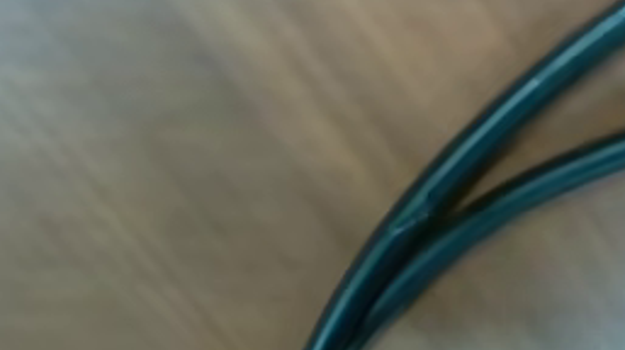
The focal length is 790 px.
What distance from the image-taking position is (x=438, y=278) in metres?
0.082

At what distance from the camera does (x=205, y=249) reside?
0.085m

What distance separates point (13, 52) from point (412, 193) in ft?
0.142

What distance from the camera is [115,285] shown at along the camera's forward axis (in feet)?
0.288

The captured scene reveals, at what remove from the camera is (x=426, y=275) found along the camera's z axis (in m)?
0.081

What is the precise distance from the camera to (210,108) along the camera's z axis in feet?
0.265

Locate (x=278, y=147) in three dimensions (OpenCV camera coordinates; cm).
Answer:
(-0.4, -0.3, 8.1)

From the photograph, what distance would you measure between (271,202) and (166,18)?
0.070ft

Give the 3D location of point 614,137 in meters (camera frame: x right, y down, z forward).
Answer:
(0.028, -0.003, 0.077)

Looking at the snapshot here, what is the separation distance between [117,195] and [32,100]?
1.3 centimetres

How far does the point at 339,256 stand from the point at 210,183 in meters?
0.016

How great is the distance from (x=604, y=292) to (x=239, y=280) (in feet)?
0.125

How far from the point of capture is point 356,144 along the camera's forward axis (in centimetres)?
8.0

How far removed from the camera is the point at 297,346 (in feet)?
0.286

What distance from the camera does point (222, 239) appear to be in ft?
0.278

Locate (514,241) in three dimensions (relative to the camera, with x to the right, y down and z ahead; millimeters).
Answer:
(20, 7, 81)

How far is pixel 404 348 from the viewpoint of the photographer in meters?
0.085
